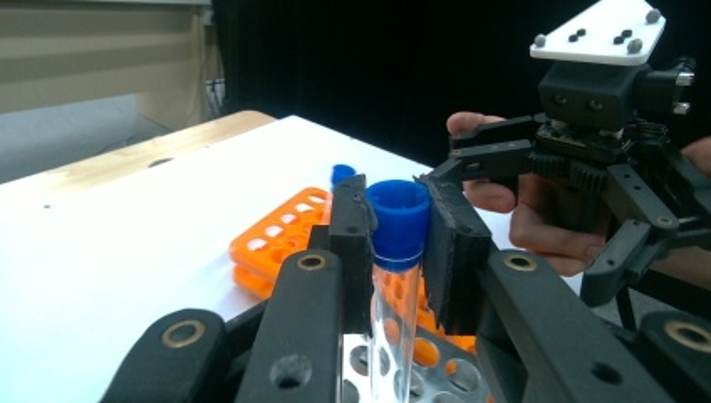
Query: Which object has the greater depth, the spot at pixel (482, 135) or the spot at pixel (421, 98)?
Result: the spot at pixel (421, 98)
Query: please estimate depth for the spot at pixel (267, 78)
In cm, please.
Result: roughly 146.2 cm
Query: Depth-wise, which is further back, the spot at pixel (274, 224) or the spot at pixel (394, 26)?
Result: the spot at pixel (394, 26)
Query: Distance between the spot at pixel (401, 328) and the spot at pixel (482, 135) please
In cm, please.
Result: roughly 17.4 cm
Query: How far do you reckon the spot at pixel (54, 336) is from the spot at pixel (394, 26)? In cm, please.
Result: roughly 115.2 cm
Query: what depth is the spot at pixel (54, 336) at
In cm, please.
Result: roughly 24.9 cm
